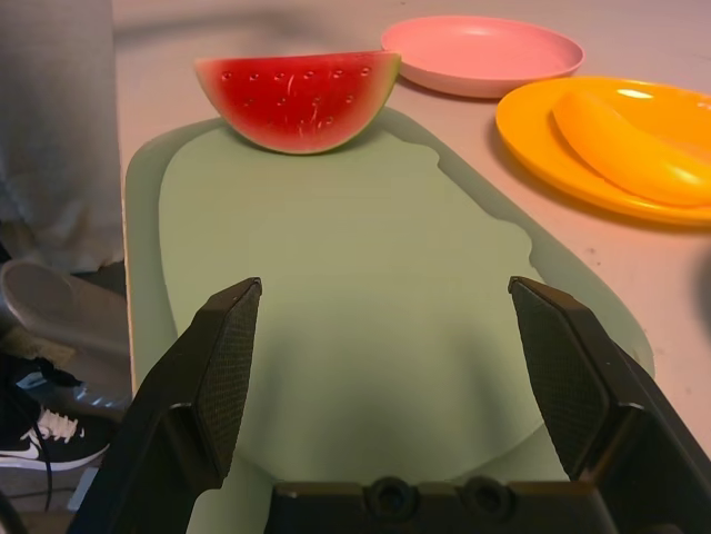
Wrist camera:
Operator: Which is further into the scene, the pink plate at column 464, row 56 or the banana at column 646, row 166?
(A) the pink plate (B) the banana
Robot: (A)
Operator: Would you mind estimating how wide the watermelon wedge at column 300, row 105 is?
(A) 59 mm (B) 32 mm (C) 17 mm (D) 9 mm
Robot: (A)
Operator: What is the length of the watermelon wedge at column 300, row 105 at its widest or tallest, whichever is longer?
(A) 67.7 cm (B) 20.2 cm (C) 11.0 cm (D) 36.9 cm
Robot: (C)
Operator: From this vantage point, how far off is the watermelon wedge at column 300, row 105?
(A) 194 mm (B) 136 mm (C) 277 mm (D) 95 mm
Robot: (C)
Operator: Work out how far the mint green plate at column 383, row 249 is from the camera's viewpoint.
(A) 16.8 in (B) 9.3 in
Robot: (B)
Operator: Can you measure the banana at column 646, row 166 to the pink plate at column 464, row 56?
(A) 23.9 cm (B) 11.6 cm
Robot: (A)
